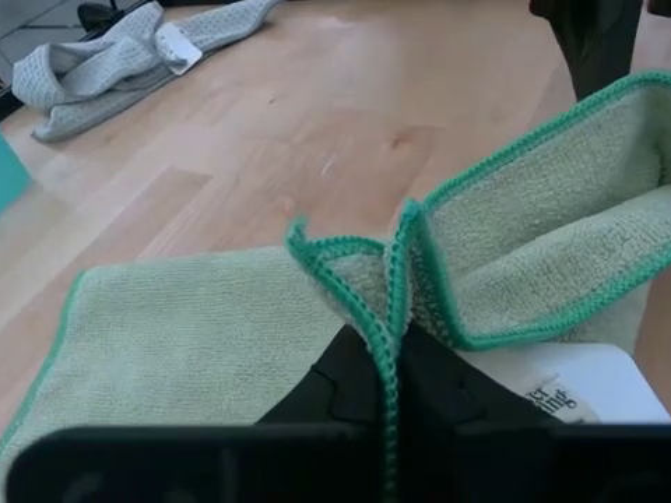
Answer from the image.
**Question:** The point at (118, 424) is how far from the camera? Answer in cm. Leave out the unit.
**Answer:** 20.5

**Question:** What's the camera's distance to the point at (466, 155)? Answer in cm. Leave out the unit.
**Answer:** 26.8

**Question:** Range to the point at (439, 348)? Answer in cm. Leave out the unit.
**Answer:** 8.3

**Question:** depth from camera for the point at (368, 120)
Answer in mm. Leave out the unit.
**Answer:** 318

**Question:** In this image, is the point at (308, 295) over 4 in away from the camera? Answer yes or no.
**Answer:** yes

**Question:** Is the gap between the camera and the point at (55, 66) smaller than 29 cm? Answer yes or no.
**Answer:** no

